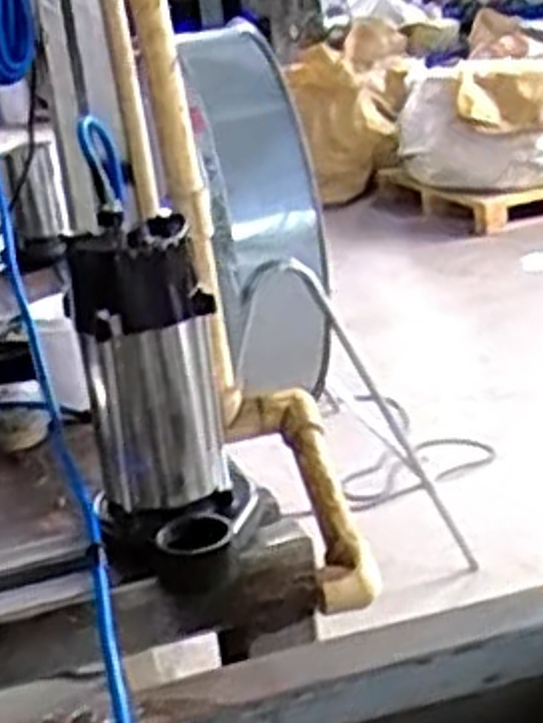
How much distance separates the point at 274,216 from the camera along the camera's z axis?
7.080ft

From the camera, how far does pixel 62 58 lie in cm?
124.8

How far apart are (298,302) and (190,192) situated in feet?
3.326

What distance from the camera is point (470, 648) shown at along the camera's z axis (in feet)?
2.431

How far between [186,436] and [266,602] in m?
0.136

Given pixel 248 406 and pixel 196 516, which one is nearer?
pixel 196 516

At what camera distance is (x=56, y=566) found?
34.48 inches

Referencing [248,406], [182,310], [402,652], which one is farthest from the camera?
[248,406]

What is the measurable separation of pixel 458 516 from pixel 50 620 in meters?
1.842

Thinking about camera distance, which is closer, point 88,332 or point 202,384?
point 88,332

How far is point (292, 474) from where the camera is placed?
115.4cm

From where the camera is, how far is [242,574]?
2.839ft

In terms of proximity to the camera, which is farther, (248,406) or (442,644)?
(248,406)

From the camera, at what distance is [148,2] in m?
1.038

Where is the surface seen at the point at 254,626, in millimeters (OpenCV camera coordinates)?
(-13, 192, 871)

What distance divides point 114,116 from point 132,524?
0.462 meters

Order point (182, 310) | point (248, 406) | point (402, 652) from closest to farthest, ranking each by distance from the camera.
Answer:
point (402, 652) → point (182, 310) → point (248, 406)

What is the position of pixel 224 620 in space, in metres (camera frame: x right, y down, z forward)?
(-0.035, 0.188, 0.868)

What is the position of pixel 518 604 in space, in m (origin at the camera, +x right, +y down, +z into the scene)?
(0.156, 0.154, 0.772)

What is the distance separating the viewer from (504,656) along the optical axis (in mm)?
745

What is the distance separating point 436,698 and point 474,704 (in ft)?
0.101

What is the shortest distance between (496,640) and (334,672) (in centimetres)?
10.3

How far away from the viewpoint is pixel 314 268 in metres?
2.089
